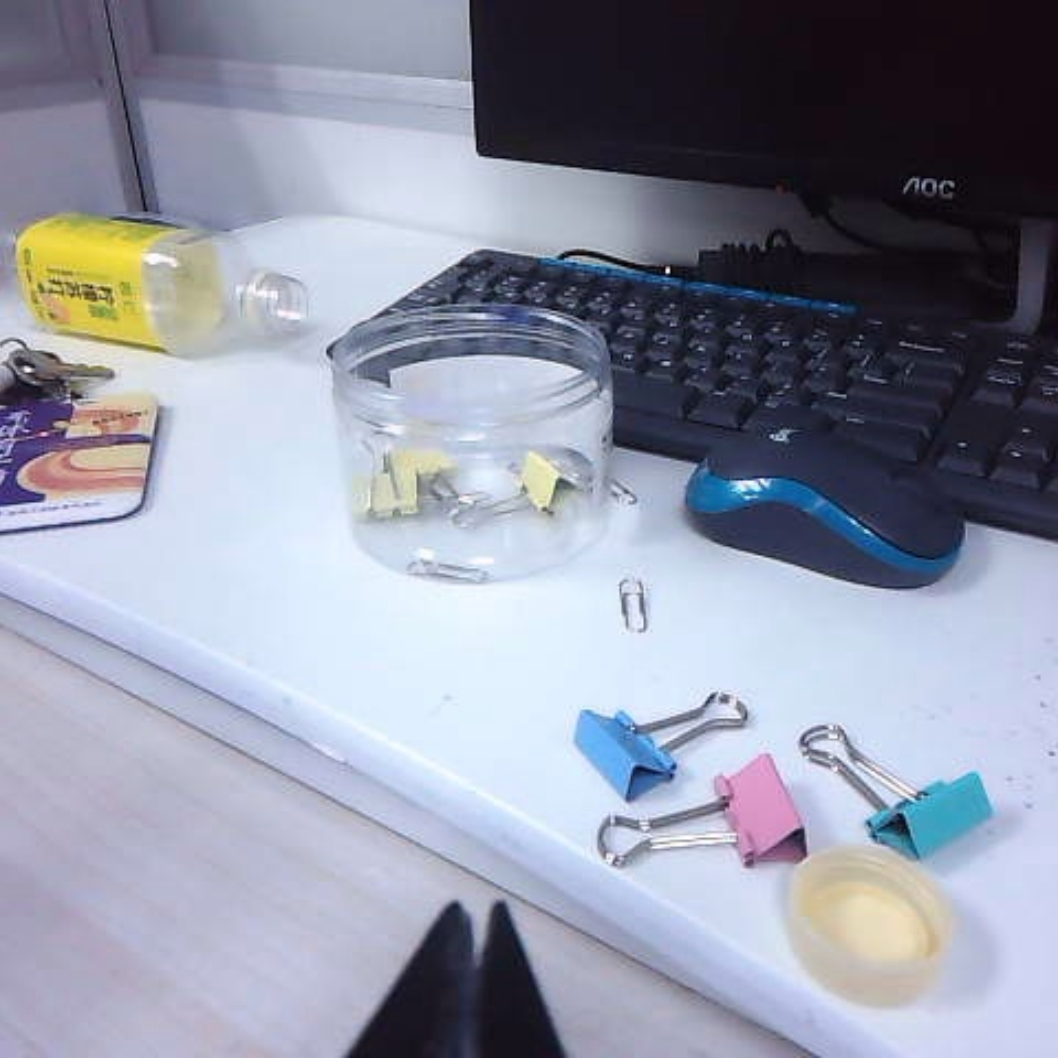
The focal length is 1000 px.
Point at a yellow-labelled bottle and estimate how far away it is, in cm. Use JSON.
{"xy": [175, 287], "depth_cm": 50.5}
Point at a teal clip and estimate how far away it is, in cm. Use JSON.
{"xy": [933, 814], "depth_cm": 23.7}
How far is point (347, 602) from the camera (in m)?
0.334
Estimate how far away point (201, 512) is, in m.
0.387
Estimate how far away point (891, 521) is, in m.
0.333
